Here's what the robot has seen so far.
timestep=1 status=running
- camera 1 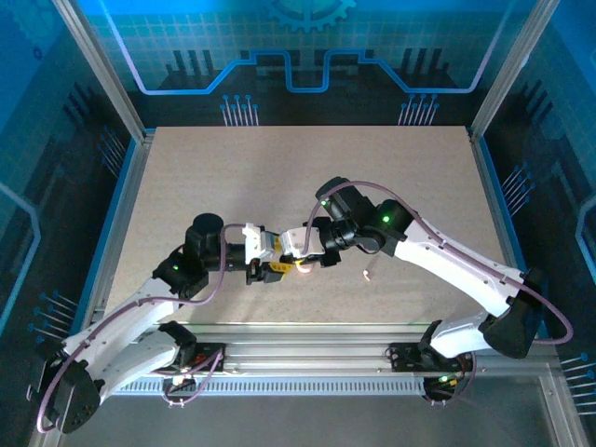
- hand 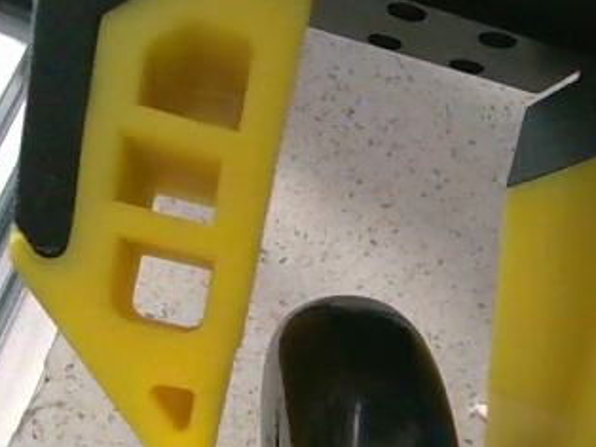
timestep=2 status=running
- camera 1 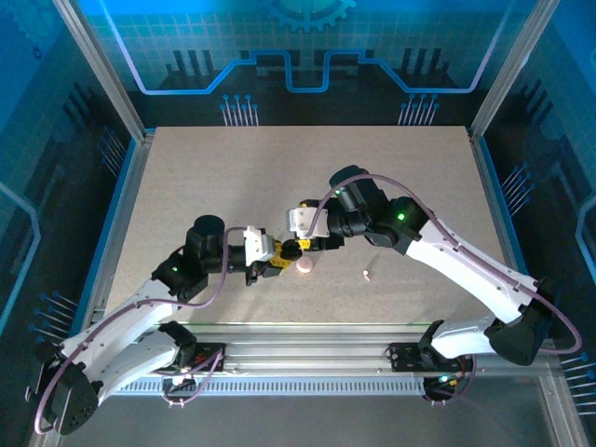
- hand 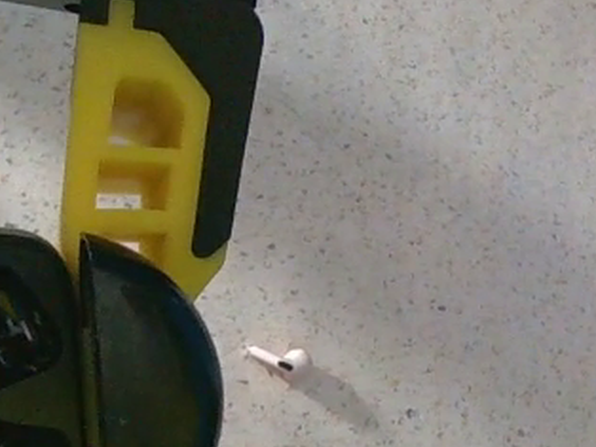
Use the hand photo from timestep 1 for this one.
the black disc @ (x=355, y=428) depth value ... 82 millimeters
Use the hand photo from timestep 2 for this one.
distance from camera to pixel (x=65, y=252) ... 116 millimeters
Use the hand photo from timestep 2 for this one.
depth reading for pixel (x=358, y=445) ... 374 millimeters
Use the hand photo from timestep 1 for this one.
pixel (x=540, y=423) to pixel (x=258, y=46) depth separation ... 21 millimeters
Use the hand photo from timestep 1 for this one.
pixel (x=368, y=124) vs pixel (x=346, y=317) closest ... Pixel (x=346, y=317)
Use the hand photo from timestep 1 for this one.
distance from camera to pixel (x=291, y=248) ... 347 millimeters
